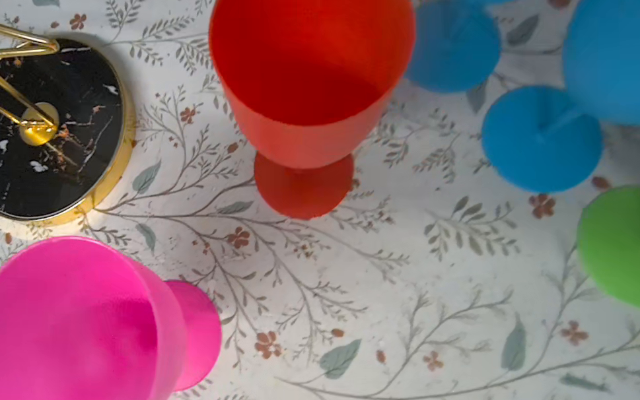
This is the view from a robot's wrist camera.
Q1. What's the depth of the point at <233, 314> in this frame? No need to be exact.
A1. 32 centimetres

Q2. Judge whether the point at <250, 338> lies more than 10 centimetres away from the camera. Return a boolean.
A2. true

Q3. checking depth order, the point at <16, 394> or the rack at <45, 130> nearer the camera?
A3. the point at <16, 394>

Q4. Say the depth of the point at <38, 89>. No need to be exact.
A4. 33 centimetres

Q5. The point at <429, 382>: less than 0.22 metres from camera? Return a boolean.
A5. false

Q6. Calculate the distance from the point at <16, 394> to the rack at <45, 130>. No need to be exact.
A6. 23 centimetres

